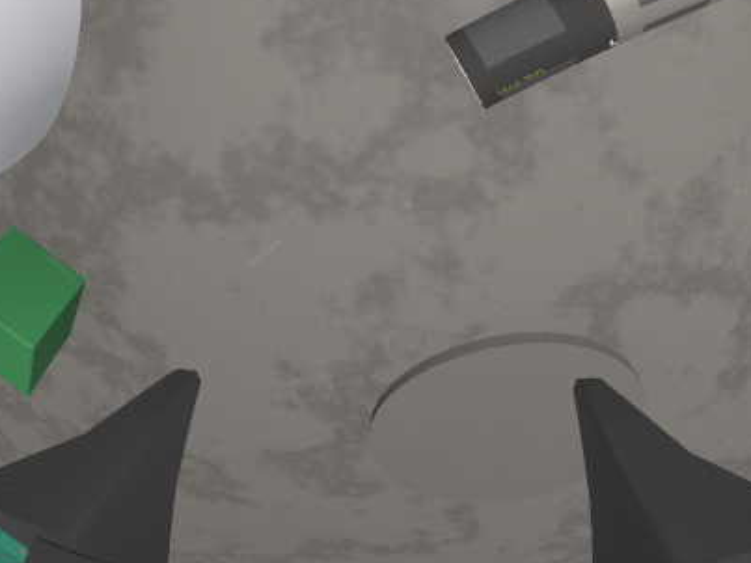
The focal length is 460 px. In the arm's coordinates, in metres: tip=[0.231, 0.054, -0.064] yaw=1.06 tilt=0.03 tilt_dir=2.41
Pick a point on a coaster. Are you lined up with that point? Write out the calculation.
Coaster: at (494, 416)
Going straight down, the gripper lands at: (388, 296)
Offset right in the image ≈ 0.031 m
Offset up in the image ≈ -0.042 m
Image right, in the arm's axes = (cos(yaw), sin(yaw)) = (cos(1.06), sin(1.06)) = (0.489, 0.872)
Image up, in the arm's axes = (-sin(yaw), cos(yaw)) = (-0.872, 0.489)
Move = offset right · image right + offset up · image up = 0.031 · (0.489, 0.872) + (-0.042) · (-0.872, 0.489) = (0.052, 0.006) m
New position = tip + move = (0.231, 0.054) + (0.052, 0.006) = (0.283, 0.060) m
Length of the move = √(0.052² + 0.006²) = 0.052 m
Lined up (within 0.02 m)? 0.052 ≥ 0.02, so no
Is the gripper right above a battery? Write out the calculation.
Battery: at (587, 13)
Going straight down, the gripper lands at: (388, 296)
Offset right in the image ≈ 0.033 m
Offset up in the image ≈ 0.066 m
Image right, in the arm's axes = (cos(yaw), sin(yaw)) = (cos(1.06), sin(1.06)) = (0.489, 0.872)
Image up, in the arm's axes = (-sin(yaw), cos(yaw)) = (-0.872, 0.489)
Move = offset right · image right + offset up · image up = 0.033 · (0.489, 0.872) + 0.066 · (-0.872, 0.489) = (-0.041, 0.061) m
New position = tip + move = (0.231, 0.054) + (-0.041, 0.061) = (0.190, 0.115) m
Length of the move = √((-0.041)² + 0.061²) = 0.073 m
Lined up (within 0.02 m)? 0.073 ≥ 0.02, so no
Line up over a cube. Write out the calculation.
Cube: at (15, 308)
Going straight down, the gripper lands at: (388, 296)
Offset right in the image ≈ -0.094 m
Offset up in the image ≈ 0.010 m (as if seen from straight overhead; perspective puts the point's pixel below the landing spot)
Image right, in the arm's axes = (cos(yaw), sin(yaw)) = (cos(1.06), sin(1.06)) = (0.489, 0.872)
Image up, in the arm's axes = (-sin(yaw), cos(yaw)) = (-0.872, 0.489)
Move = offset right · image right + offset up · image up = -0.094 · (0.489, 0.872) + 0.010 · (-0.872, 0.489) = (-0.055, -0.077) m
New position = tip + move = (0.231, 0.054) + (-0.055, -0.077) = (0.176, -0.023) m
Length of the move = √((-0.055)² + (-0.077)²) = 0.095 m
Already lined up (within 0.02 m)? 0.095 ≥ 0.02, so no
